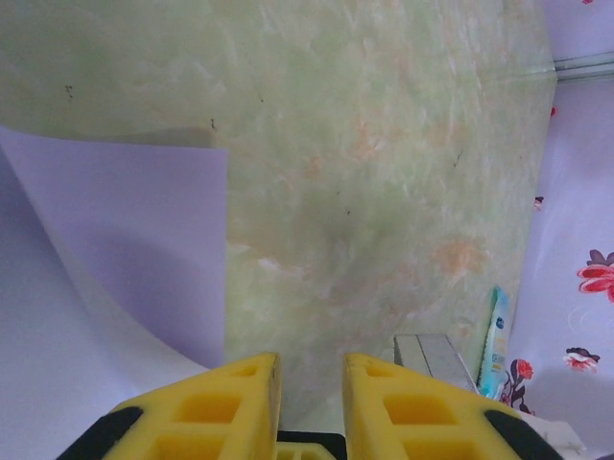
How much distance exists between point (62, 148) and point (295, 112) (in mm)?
108

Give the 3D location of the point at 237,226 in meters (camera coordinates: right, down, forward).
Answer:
(-0.032, -0.001, 0.172)

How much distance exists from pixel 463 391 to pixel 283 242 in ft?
0.438

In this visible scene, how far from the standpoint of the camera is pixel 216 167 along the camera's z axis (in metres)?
0.159

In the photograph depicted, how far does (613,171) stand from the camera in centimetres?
61.1

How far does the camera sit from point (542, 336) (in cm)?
62.6

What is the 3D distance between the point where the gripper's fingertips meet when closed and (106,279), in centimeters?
8.1

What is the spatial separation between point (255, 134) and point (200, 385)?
12.5cm

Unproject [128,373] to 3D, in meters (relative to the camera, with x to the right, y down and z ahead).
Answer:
(-0.067, 0.054, 0.140)

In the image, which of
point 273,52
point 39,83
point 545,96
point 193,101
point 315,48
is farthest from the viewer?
point 545,96

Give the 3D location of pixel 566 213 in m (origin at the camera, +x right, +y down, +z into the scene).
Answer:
(0.446, -0.028, 0.642)

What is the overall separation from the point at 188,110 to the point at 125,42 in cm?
3.1

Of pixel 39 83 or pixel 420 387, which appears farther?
pixel 39 83

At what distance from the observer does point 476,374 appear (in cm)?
49.1

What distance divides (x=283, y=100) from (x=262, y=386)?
0.146 m

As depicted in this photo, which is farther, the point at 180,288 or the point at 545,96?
the point at 545,96

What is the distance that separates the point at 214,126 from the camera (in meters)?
0.157

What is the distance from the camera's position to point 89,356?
13.0cm

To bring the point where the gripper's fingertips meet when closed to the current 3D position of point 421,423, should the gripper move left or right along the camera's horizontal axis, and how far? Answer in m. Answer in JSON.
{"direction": "right", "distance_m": 0.021}

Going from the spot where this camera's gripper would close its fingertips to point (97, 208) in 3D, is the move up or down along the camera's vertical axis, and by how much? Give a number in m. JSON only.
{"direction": "up", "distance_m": 0.037}

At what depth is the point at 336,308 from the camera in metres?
0.237

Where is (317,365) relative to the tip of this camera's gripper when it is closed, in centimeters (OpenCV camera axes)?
(0.5, 5.3, 13.4)

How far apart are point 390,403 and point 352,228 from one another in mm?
176

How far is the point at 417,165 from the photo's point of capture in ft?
0.980

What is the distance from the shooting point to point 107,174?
0.128 meters

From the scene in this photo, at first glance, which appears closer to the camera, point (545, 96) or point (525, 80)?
point (525, 80)

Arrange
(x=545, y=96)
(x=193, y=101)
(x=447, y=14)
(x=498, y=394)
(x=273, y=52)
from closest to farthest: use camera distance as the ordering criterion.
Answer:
(x=193, y=101) → (x=273, y=52) → (x=447, y=14) → (x=498, y=394) → (x=545, y=96)
